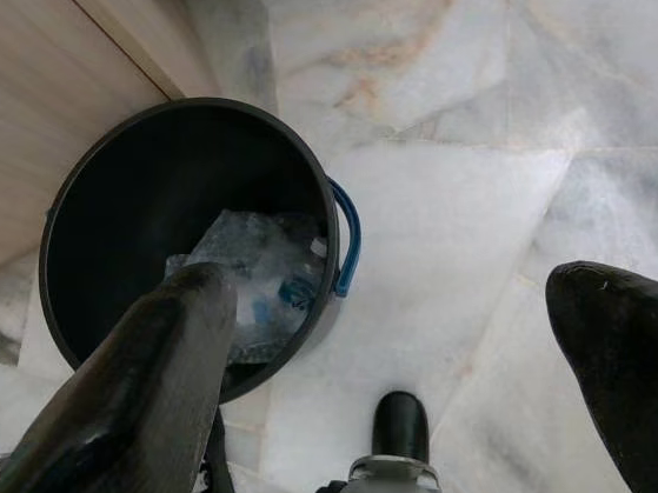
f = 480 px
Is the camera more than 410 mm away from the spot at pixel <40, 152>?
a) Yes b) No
a
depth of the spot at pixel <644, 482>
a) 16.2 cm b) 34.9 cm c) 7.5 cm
c
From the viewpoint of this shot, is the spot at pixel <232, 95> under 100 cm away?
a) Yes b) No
a
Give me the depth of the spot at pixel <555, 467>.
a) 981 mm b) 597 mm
b
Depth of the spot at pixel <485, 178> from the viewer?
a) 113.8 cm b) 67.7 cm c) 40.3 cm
b
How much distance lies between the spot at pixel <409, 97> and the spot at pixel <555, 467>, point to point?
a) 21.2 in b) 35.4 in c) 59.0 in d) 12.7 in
a
